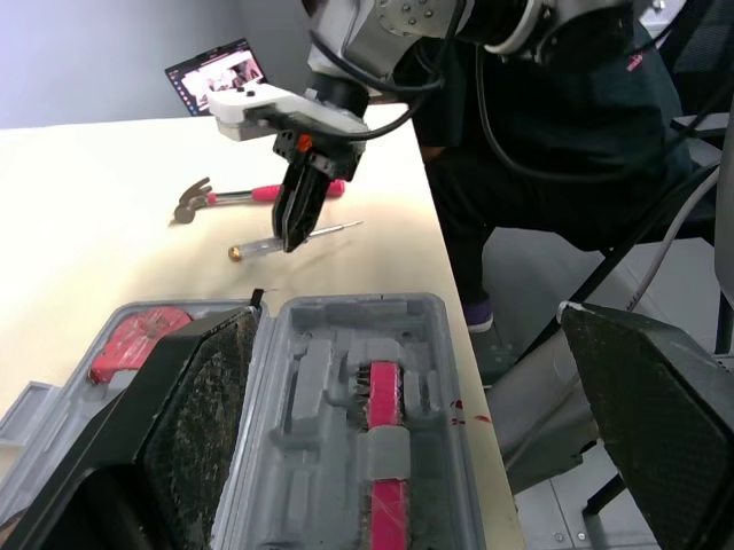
Q1. As seen in the photo, which lies farther from the camera: the spot at (338, 376) or the hammer at pixel (231, 197)? Answer in JSON.
A1. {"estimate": "hammer at pixel (231, 197)"}

Q2. Answer this for the image: the spot at (249, 517) closer to the camera than the spot at (284, 95)? Answer in JSON.
A2. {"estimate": true}

Q3. In the actual world, the spot at (609, 219) is how far from the spot at (284, 95), in cm? Answer in JSON.
A3. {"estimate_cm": 71.0}

Q4. How far does the hammer at pixel (231, 197) sit from the spot at (431, 315), in cm? Answer in JSON.
A4. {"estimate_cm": 27.5}

Q5. What margin of depth does the spot at (609, 219) have over the spot at (365, 403), in cm? Answer in JSON.
A5. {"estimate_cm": 54.0}

Q6. what depth is the spot at (431, 315) at
I need it in cm. Answer in JSON.
A6. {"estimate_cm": 30.2}

Q7. Tell me how far it is between the spot at (249, 517) and the spot at (215, 363). I need it in cm. Answer in JSON.
A7. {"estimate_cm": 16.4}

Q8. Give me the depth of the spot at (215, 363). I need it in cm. Answer in JSON.
A8. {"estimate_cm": 7.6}

